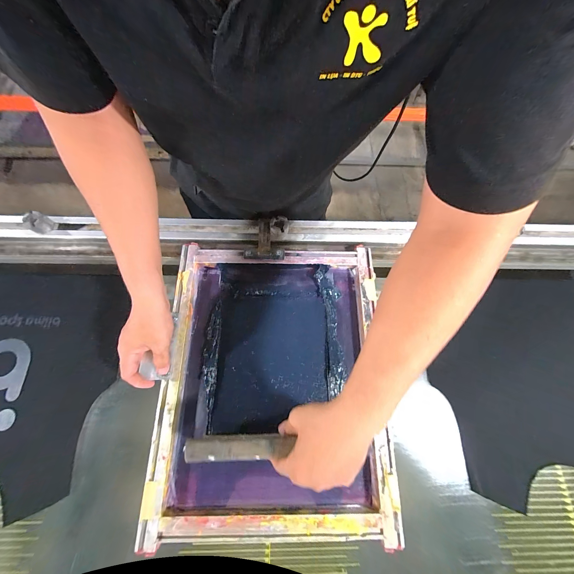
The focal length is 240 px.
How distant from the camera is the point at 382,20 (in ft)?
0.522

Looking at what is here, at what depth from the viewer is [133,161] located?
0.316 m

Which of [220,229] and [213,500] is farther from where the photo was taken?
[220,229]

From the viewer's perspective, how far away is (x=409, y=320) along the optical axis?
23.3cm

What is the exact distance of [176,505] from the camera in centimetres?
38.8

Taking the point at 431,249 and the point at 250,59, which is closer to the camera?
the point at 250,59

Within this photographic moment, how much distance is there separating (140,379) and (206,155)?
357 millimetres

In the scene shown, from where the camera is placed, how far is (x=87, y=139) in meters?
0.275

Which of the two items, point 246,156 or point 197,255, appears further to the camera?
point 197,255

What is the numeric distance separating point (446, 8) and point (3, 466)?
30.58 inches

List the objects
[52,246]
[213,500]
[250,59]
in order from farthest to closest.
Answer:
1. [52,246]
2. [213,500]
3. [250,59]

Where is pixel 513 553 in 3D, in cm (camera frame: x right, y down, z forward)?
(36.9, 43.4, 39.2)

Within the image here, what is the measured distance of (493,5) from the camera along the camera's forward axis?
13.9 cm

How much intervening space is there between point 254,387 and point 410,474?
1.064 feet

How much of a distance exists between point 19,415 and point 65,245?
335 mm

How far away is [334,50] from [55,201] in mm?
2110

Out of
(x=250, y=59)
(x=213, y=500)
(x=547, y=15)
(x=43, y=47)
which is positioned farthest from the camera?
(x=213, y=500)

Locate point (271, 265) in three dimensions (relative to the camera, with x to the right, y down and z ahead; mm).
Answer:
(-34, -46, 523)

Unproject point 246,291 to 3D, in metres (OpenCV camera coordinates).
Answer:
(-0.084, 0.010, 0.504)

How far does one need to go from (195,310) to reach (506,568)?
678 millimetres

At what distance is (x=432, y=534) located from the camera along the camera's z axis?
0.402 meters

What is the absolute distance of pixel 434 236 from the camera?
225 mm

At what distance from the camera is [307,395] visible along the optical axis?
0.445 meters
